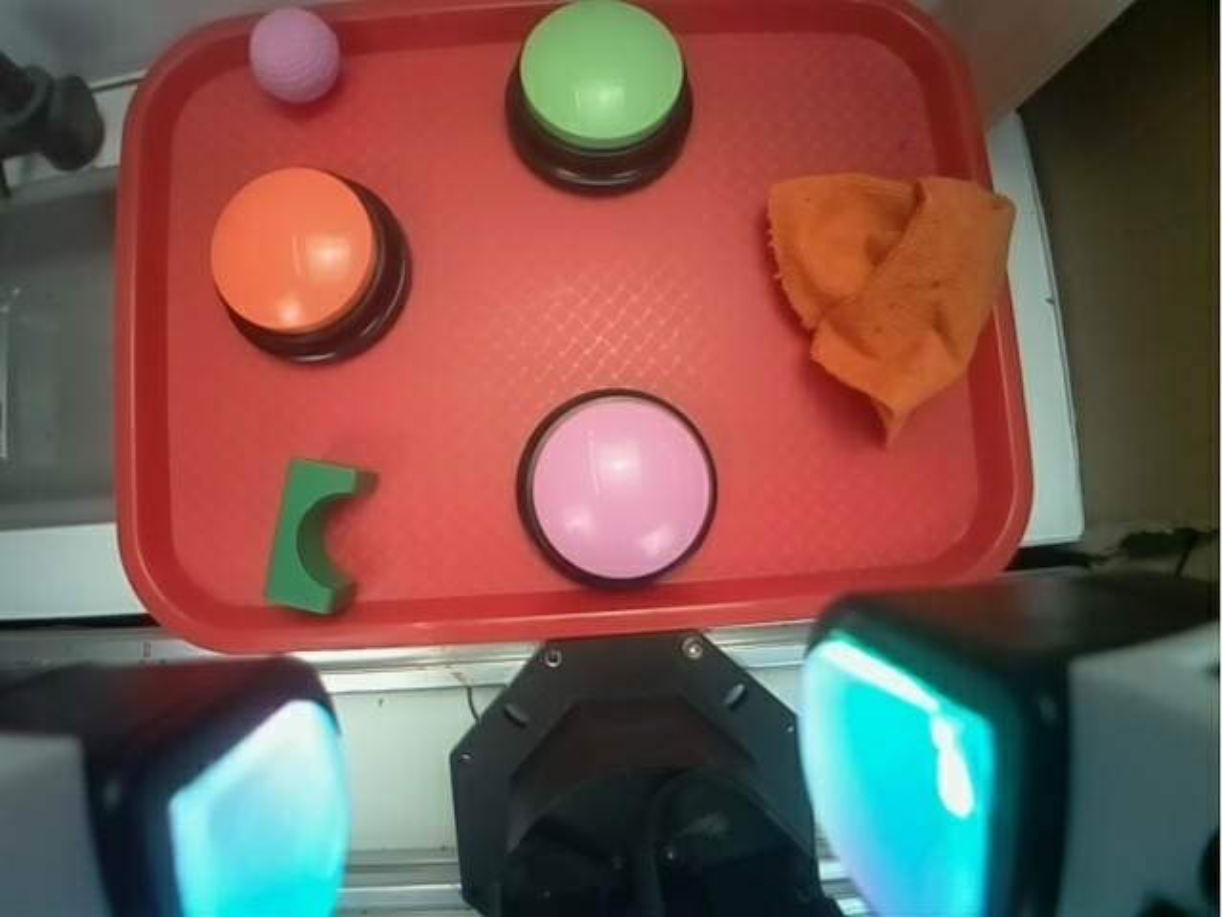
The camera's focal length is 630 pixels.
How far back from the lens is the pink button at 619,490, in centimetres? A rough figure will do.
25 centimetres

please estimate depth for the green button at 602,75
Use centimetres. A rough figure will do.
26 centimetres

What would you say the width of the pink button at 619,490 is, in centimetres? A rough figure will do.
8 centimetres

